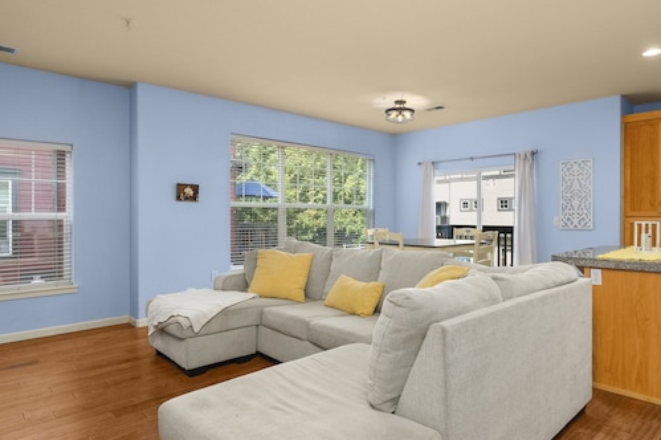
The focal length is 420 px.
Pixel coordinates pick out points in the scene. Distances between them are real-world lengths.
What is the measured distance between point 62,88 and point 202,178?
1623 mm

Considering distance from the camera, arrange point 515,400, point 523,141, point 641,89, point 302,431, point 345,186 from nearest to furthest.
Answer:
point 302,431, point 515,400, point 641,89, point 523,141, point 345,186

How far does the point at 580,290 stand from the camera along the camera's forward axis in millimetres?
2323

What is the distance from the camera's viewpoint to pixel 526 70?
13.6 feet

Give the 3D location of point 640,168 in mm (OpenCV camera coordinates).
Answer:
(3714, -610, 4847)

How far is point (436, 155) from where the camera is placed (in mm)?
6986

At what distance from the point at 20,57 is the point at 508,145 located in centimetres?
576

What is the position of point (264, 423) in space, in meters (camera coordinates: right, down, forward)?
(-0.22, 0.69, 1.46)

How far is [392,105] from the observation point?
553 cm

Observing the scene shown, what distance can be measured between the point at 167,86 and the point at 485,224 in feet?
15.7

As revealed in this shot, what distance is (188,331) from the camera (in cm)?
320

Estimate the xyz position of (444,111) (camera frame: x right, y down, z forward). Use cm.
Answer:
(160, -150, 586)

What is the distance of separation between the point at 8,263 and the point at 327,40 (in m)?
3.78

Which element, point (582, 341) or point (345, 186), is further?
point (345, 186)

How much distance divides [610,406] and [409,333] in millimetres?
1910

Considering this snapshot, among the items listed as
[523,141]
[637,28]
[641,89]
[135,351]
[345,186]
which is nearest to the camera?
[637,28]

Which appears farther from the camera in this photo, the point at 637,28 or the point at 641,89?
the point at 641,89

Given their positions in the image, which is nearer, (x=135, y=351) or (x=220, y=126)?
(x=135, y=351)

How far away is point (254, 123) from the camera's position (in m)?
5.76

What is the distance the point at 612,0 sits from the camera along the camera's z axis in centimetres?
275

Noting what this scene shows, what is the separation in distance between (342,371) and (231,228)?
155 inches

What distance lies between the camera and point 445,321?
4.87 ft

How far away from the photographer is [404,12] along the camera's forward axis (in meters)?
3.04
